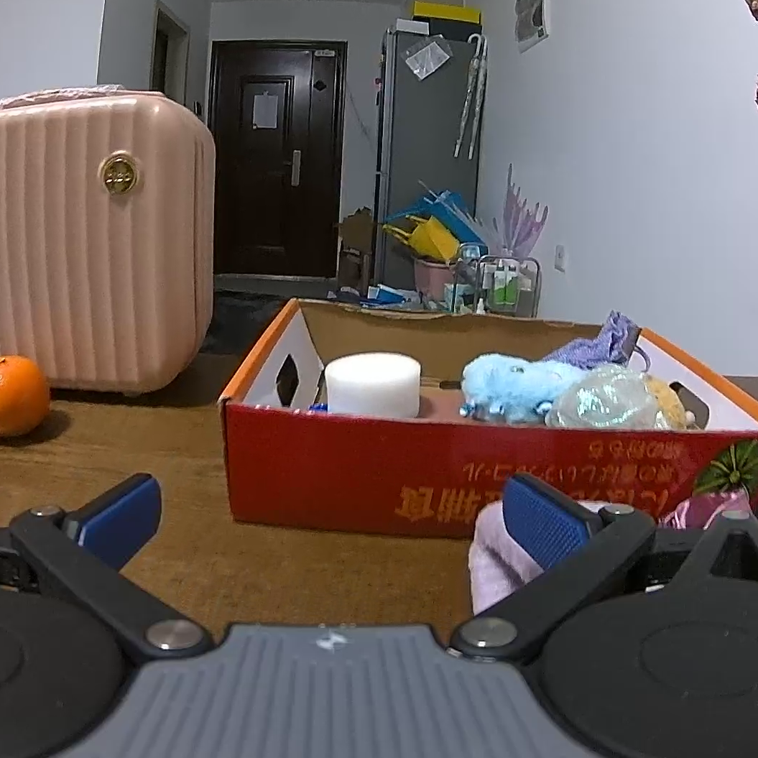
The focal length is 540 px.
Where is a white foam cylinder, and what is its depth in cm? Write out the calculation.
Position in the image: (371, 384)
Opposite edges: (325, 382), (420, 387)
Apparent size = √((420 - 325)² + (387 - 382)²) = 95 px
True size ≈ 5.8 cm
Depth = focal length · true size / apparent size = 540 · 5.8 / 95 = 33.0 cm
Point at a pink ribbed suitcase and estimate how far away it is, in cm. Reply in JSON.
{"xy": [49, 253], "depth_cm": 35.7}
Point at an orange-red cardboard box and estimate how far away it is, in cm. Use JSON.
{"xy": [407, 477], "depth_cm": 25.1}
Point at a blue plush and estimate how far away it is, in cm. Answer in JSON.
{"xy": [516, 386], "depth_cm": 29.5}
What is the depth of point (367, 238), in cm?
405.1
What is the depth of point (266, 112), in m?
4.294
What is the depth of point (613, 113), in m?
1.303
